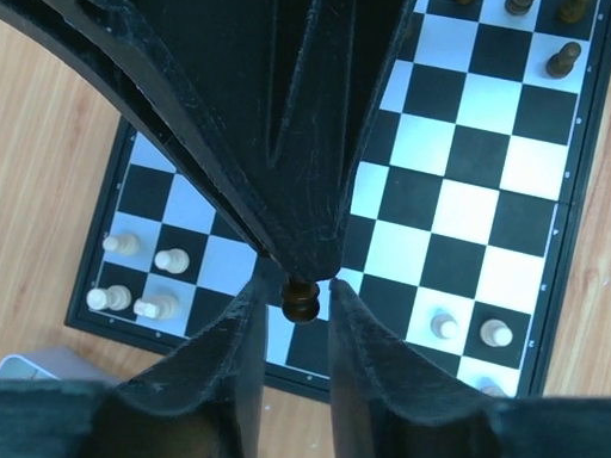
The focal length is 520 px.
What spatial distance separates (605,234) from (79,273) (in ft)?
1.17

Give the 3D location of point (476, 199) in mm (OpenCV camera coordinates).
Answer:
(109, -19, 329)

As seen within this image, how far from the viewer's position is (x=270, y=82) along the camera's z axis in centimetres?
10.6

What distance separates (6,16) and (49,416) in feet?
0.31

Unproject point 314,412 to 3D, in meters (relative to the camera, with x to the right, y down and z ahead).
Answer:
(0.006, 0.124, 0.350)

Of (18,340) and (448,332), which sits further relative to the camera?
(18,340)

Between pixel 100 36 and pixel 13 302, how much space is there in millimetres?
368

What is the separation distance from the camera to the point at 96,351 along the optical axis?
0.38 m

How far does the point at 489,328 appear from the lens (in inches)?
12.35

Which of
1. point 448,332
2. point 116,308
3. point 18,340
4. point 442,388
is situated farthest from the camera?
point 18,340

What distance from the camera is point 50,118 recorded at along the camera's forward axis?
400mm

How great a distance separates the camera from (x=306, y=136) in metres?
0.12

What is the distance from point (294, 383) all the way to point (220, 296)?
226 millimetres

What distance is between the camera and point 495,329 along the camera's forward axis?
0.30 m

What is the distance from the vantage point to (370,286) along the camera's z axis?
332 millimetres

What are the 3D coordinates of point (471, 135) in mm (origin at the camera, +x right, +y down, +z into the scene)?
(108, -61, 334)

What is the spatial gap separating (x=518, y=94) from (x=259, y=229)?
27.3cm

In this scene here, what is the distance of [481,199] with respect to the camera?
1.078 ft

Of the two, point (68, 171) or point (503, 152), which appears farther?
point (68, 171)

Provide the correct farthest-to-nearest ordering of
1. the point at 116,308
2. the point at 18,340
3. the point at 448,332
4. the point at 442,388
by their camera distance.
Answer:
1. the point at 18,340
2. the point at 116,308
3. the point at 448,332
4. the point at 442,388

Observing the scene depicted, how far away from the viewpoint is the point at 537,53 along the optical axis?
1.096 feet

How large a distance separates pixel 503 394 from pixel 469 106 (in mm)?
294

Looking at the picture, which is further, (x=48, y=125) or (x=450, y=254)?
(x=48, y=125)
